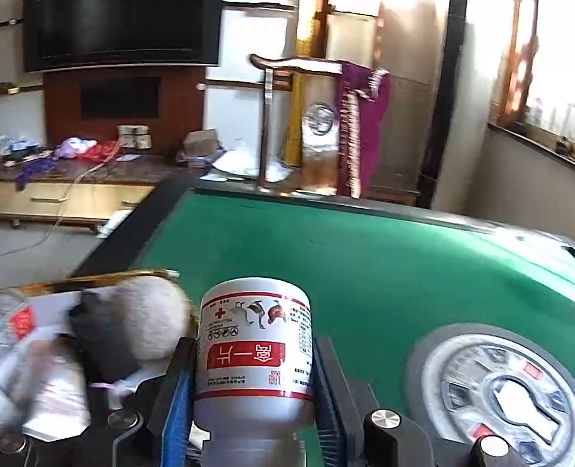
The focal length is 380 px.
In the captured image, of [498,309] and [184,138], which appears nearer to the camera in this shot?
[498,309]

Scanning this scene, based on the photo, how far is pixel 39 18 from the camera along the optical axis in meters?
1.568

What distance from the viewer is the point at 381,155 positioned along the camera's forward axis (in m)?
2.180

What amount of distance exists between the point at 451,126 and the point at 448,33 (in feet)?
1.619

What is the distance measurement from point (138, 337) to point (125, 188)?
5.633ft

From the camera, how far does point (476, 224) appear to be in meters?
0.662

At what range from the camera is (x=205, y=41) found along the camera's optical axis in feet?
5.851

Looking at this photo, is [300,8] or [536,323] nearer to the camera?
[536,323]

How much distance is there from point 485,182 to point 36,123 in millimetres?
2772

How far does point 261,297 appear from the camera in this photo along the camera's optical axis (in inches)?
4.14

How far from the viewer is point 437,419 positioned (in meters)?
0.265

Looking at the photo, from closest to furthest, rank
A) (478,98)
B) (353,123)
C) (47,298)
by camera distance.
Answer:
(47,298) < (353,123) < (478,98)

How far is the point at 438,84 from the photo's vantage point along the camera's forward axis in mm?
1747

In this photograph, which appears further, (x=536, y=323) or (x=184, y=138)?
(x=184, y=138)

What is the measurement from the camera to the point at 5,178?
166.4 cm

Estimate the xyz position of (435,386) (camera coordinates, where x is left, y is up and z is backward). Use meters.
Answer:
(-0.135, -0.134, -0.297)

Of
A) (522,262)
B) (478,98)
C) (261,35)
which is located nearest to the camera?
(522,262)

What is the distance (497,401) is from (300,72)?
3.311 ft

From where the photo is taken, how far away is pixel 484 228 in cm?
65.5

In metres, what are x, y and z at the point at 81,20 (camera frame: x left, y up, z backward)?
(1.116, 1.234, -1.629)

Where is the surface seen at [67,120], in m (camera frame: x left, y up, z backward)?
(1.355, 0.735, -1.982)

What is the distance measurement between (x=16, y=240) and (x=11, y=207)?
0.716 feet

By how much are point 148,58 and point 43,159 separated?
2.874ft
